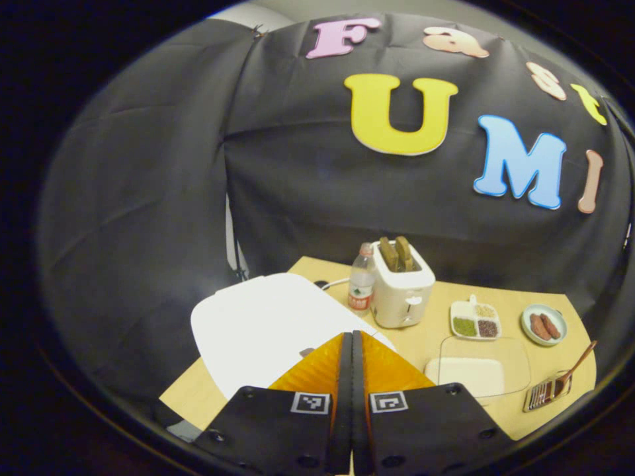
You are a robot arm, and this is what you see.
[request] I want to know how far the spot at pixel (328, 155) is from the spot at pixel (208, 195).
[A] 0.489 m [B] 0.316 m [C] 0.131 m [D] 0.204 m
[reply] A
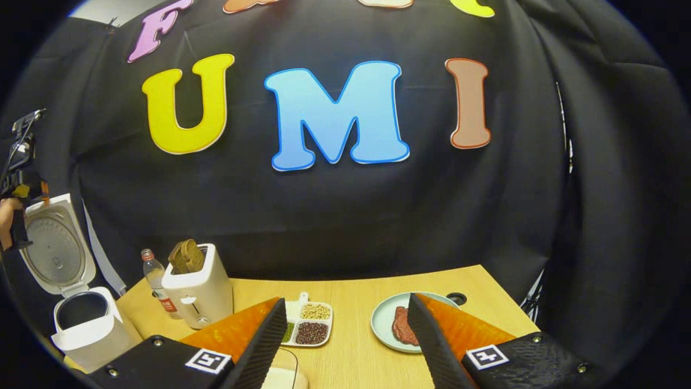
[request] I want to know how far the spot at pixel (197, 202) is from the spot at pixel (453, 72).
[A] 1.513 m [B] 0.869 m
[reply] B
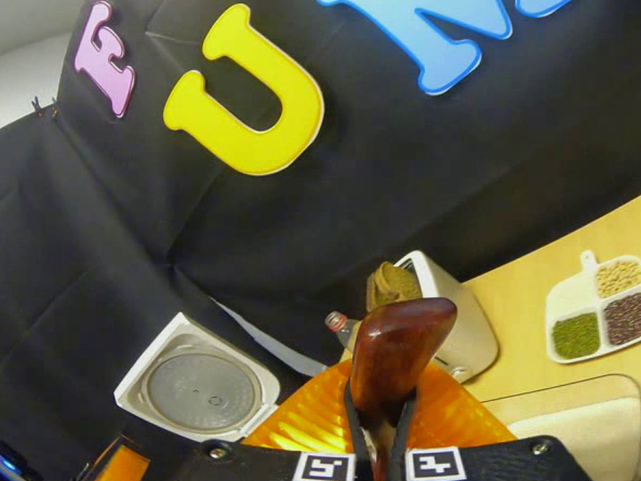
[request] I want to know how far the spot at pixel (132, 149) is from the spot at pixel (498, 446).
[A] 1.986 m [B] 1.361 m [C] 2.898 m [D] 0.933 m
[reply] D
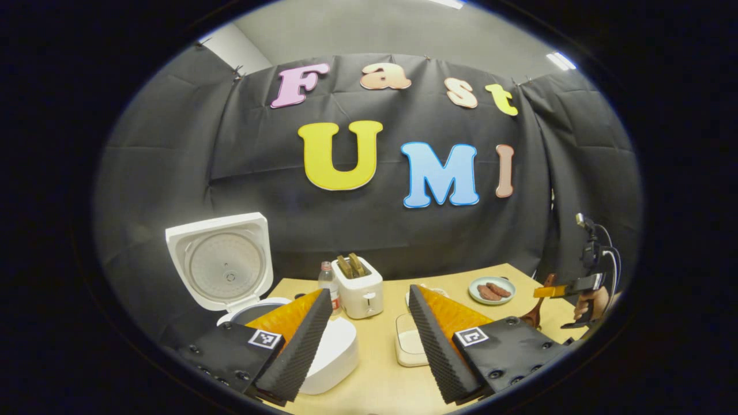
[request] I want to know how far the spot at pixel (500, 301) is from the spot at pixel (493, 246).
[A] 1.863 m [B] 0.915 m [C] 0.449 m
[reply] C
